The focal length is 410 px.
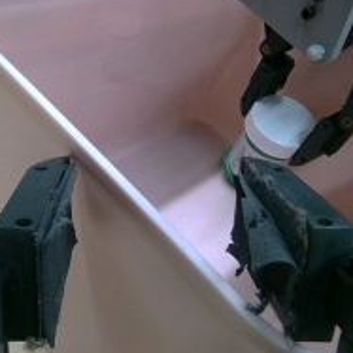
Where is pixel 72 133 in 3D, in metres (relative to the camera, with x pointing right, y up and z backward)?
(-0.024, 0.010, -0.091)

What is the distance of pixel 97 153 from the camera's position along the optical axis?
8.9 cm

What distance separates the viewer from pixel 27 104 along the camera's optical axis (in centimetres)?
9.7

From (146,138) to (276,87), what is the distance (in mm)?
95

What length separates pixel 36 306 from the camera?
6.8 cm

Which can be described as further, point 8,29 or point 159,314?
point 8,29

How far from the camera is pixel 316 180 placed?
0.963 feet

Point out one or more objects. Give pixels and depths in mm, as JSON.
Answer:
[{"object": "pink plastic box", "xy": [117, 57], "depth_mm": 219}]

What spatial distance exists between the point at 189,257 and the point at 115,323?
0.148 feet

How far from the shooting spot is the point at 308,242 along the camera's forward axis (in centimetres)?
7.3

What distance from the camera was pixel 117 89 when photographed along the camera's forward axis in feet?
0.782

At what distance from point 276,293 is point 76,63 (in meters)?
0.159

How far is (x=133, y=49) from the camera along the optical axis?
22.4 centimetres

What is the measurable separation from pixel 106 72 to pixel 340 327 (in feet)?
0.595

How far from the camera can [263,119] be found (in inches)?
9.87

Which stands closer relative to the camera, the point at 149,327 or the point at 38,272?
the point at 38,272

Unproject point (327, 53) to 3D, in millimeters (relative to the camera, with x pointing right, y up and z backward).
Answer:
(53, 44, -152)

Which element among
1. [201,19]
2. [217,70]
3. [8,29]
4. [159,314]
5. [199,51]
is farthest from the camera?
[217,70]
